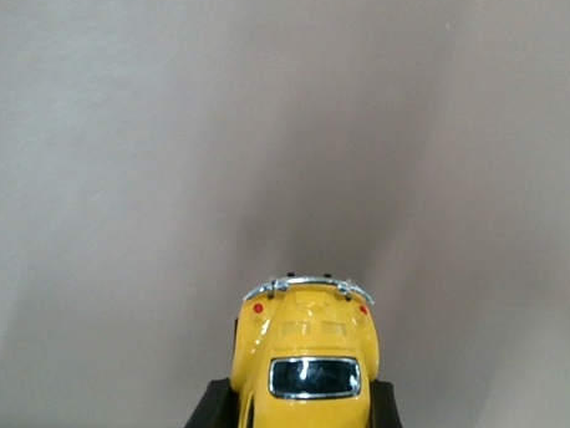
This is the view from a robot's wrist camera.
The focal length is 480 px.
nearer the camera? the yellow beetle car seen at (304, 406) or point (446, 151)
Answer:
the yellow beetle car seen at (304, 406)
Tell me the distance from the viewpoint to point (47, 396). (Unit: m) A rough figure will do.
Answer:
0.29 metres
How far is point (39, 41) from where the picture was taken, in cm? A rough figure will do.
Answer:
25 centimetres
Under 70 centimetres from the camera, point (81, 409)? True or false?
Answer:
true
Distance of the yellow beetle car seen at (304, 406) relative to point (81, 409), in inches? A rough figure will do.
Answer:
9 inches
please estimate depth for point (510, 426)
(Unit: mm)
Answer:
358 millimetres
